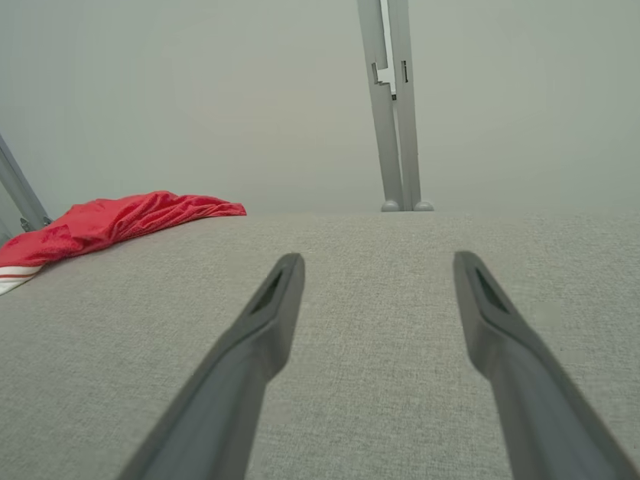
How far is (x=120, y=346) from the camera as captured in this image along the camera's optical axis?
12.76 inches

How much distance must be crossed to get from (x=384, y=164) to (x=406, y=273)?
1.491 feet

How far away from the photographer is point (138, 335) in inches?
13.01

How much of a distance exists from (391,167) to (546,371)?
69.9cm

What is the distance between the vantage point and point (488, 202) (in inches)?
27.16

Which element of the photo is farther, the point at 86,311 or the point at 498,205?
the point at 498,205

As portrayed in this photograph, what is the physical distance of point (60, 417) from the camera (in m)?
0.277

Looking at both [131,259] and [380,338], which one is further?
[131,259]

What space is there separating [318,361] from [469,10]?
0.571 m

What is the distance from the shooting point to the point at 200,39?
72.7cm

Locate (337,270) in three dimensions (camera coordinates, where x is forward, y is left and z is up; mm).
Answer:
(351, -17, -28)

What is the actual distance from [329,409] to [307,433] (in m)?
0.019

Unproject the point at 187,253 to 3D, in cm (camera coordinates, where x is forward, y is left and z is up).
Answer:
(44.8, 14.9, -1.5)

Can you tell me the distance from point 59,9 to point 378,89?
2.191 feet

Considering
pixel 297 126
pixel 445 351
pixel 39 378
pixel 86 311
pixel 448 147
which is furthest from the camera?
pixel 297 126

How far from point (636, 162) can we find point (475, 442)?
2.072ft

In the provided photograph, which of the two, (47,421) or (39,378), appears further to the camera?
(39,378)

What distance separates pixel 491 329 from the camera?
0.256 feet

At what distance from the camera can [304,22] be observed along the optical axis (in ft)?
2.133

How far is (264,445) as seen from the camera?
221mm

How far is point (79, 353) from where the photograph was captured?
1.081 feet

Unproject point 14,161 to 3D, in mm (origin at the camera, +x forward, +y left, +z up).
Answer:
(1065, 807, 209)

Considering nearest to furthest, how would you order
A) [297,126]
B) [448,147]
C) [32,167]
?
1. [448,147]
2. [297,126]
3. [32,167]
